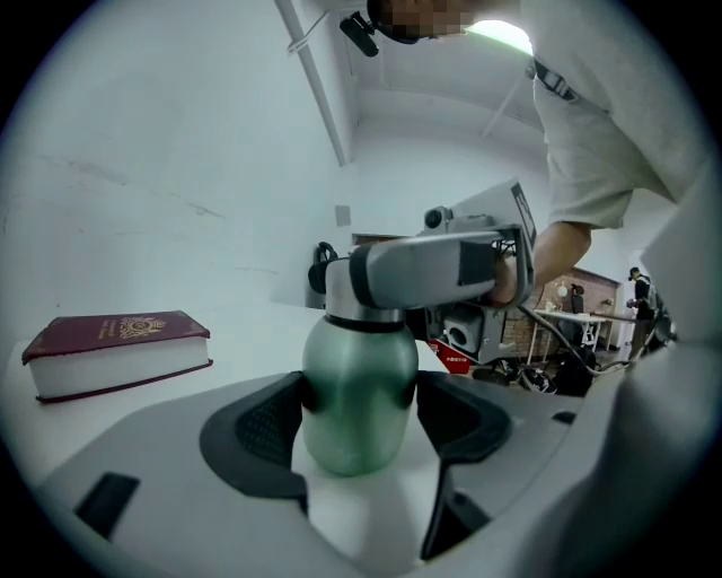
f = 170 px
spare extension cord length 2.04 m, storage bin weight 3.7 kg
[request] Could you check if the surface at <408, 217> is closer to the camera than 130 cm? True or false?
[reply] False.
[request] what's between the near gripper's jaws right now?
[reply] The jaws are around the body of a green metallic bottle.
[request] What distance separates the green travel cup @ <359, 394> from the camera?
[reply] 6.8 cm.
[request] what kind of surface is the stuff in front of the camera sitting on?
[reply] a white tabletop
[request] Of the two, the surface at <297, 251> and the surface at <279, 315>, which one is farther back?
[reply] The surface at <297, 251>.
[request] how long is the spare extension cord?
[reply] 2.04 m
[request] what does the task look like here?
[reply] handling a bottle, maybe opening or closing its lid, with two grippers
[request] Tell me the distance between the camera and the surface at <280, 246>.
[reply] 77.9 cm.
